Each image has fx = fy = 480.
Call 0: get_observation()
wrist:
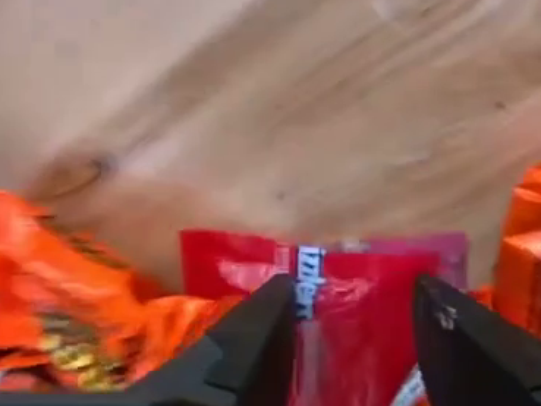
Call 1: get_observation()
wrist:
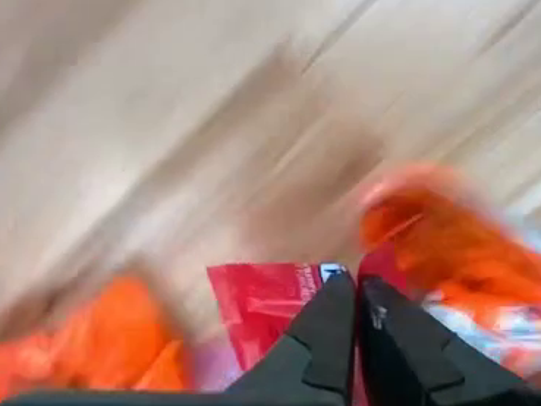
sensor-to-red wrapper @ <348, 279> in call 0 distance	10cm
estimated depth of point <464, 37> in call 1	13cm
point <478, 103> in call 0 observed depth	9cm
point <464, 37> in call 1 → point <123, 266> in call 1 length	12cm
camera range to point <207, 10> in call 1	13cm
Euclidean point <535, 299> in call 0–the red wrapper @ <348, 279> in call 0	4cm
